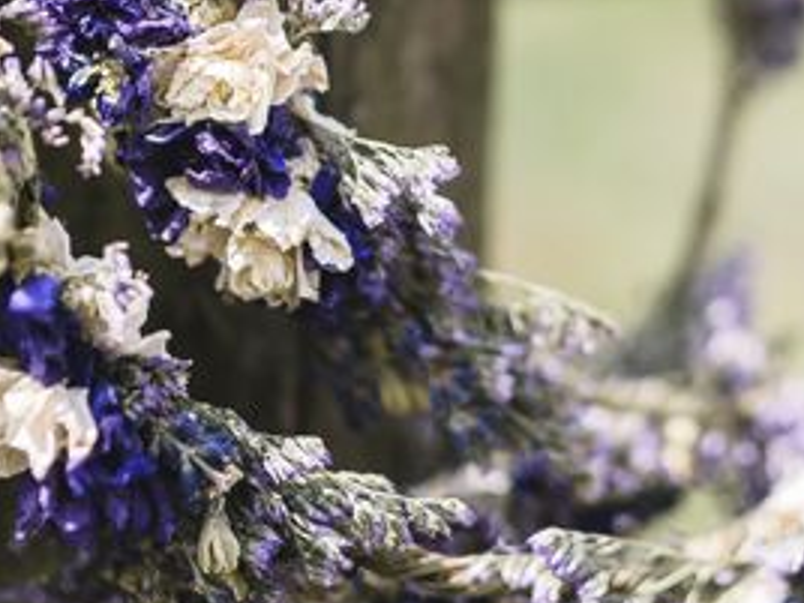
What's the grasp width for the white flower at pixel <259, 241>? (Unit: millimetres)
Probably around 19 mm.
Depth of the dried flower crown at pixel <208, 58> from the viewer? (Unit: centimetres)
It's about 35.6 cm away.
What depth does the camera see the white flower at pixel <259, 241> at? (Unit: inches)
Somewhere near 14.1 in.
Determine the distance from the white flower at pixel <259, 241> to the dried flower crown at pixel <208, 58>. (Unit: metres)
Around 0.022 m.
